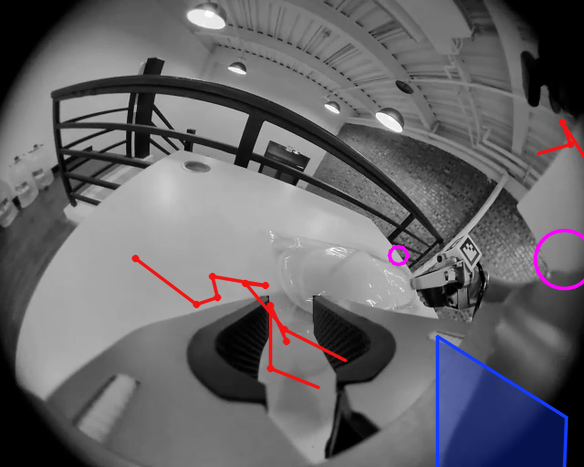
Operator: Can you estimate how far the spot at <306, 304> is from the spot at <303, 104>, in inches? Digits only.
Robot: 232.0
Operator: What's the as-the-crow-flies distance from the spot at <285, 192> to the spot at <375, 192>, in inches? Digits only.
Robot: 147.2
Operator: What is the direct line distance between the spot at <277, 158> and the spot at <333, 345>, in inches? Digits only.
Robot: 228.3
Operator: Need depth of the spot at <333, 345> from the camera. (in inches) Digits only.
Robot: 3.0
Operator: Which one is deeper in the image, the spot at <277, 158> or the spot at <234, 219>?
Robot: spot at <277, 158>
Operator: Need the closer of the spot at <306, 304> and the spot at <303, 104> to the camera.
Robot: spot at <306, 304>
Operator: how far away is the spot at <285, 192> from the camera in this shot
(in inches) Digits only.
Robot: 14.9
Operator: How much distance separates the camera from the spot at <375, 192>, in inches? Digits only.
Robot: 127.8
